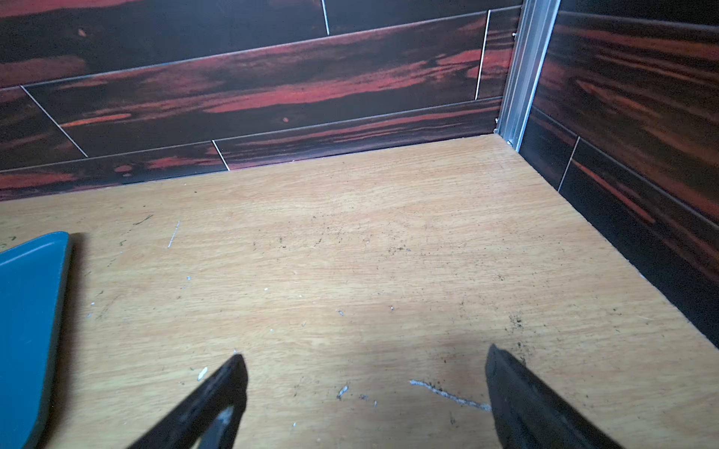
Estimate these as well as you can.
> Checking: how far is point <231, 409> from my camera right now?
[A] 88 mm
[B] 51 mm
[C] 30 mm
[A]
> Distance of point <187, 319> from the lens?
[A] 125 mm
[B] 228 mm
[B]
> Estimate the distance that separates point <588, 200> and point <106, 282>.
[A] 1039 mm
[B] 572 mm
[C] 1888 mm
[B]
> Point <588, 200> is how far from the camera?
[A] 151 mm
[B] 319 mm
[B]
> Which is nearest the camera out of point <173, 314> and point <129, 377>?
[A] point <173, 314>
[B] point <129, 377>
[B]
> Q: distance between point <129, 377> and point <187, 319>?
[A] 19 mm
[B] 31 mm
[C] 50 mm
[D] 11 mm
[C]
